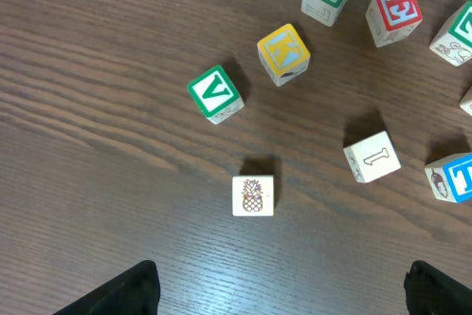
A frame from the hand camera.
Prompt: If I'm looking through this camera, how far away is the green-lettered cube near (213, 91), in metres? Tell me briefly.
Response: The green-lettered cube near (213, 91) lies at roughly 0.228 m from the camera.

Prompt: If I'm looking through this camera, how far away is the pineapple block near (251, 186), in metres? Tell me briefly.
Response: The pineapple block near (251, 186) lies at roughly 0.228 m from the camera.

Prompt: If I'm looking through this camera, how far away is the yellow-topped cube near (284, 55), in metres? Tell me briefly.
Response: The yellow-topped cube near (284, 55) lies at roughly 0.228 m from the camera.

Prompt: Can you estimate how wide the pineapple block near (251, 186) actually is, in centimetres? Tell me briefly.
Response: The true width of the pineapple block near (251, 186) is 3.0 cm.

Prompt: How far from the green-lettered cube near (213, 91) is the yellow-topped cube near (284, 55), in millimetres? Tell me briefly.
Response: The yellow-topped cube near (284, 55) and the green-lettered cube near (213, 91) are 59 mm apart.

